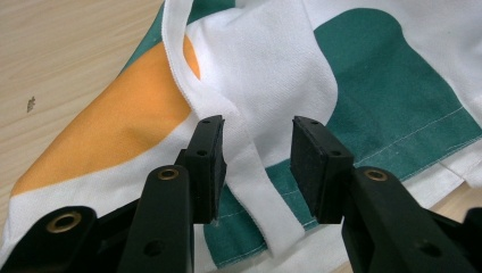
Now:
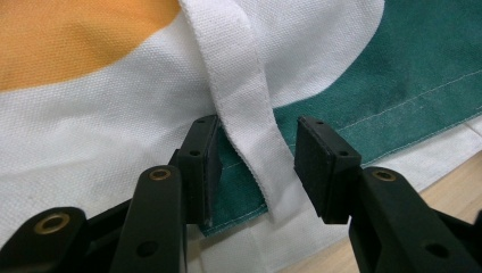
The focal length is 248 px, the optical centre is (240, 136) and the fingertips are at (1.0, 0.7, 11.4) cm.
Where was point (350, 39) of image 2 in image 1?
[318, 111]
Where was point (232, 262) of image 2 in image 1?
out of view
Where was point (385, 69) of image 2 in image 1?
[353, 128]
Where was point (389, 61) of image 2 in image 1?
[354, 122]
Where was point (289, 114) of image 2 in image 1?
[281, 170]
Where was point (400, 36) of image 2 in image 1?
[366, 100]
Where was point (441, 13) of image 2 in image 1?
[398, 77]
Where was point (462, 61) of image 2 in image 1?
[424, 112]
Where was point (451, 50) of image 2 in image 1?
[413, 104]
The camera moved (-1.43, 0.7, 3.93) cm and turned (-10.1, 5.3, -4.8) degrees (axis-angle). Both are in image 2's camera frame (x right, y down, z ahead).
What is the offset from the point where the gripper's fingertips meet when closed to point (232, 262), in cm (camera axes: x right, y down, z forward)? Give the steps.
Same point in image 1: out of view, so can't triangulate
Depth by eye ≈ 12.4 cm
Right of the camera = (x - centre x) * depth / focal length = (232 - 240) * 12.4 / 248 = -0.4 cm
Down from the camera = (y - centre y) * depth / focal length = (262 - 136) * 12.4 / 248 = 6.3 cm
From the fingertips = (right, down, depth) - fingertips = (-0.4, 6.3, 12.4) - (1.0, 0.7, 11.4) = (-1.4, 5.6, 1.0) cm
Between the fingers? no
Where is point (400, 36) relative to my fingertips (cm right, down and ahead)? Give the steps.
Same point in image 1: (366, 100)
Lens distortion: small
Without the rotation = (366, 100) rotated by (10.1, -5.3, 4.8) degrees = (347, 66)
Disparity in x = 347 - 400 = -53 px
Pixels from centre = 347 - 240 = 107 px
Depth = (focal length * move right - pixels from centre * move ahead) / disparity = (248 * (-1.43) - 107 * 3.93) / (-53) = (-354.64 - 420.51) / (-53) = -775.15 / (-53) = 14.6 cm
Right of the camera = (x - centre x) * depth / focal length = (400 - 240) * 14.6 / 248 = 9.4 cm
Down from the camera = (y - centre y) * depth / focal length = (36 - 136) * 14.6 / 248 = -5.9 cm
From the fingertips = (right, down, depth) - fingertips = (9.4, -5.9, 14.6) - (1.0, 0.7, 11.4) = (8.4, -6.6, 3.2) cm
Between the fingers? no
